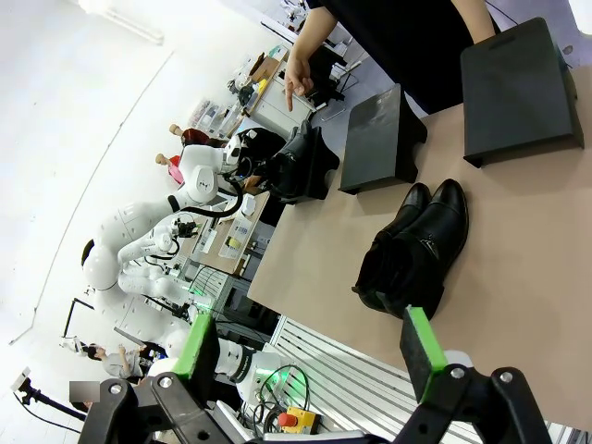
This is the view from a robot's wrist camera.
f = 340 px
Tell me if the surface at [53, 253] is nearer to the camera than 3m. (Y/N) N
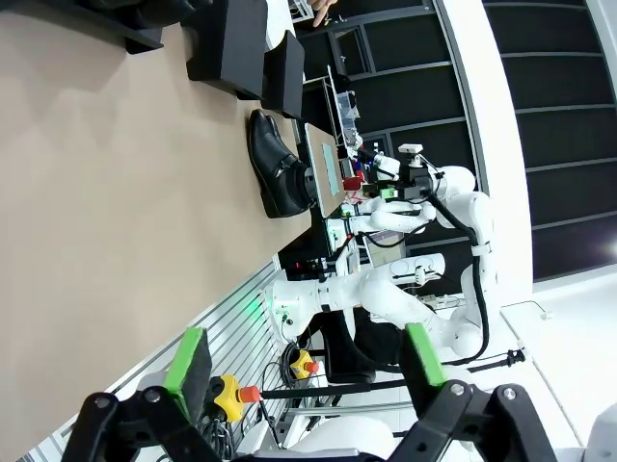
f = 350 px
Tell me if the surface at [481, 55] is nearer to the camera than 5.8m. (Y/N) Y
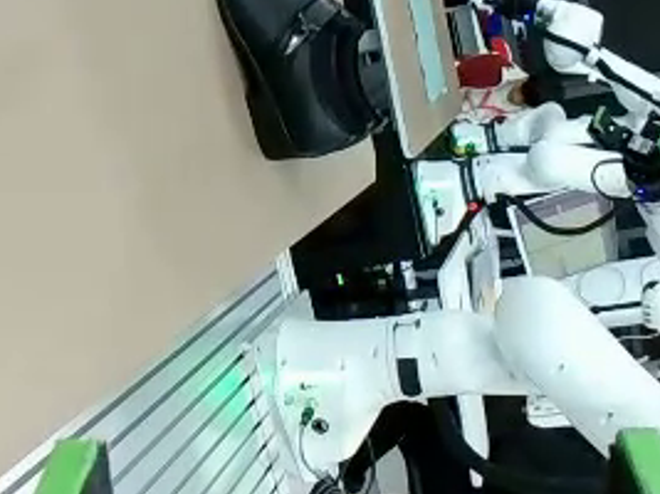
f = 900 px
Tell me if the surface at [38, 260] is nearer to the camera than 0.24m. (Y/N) N
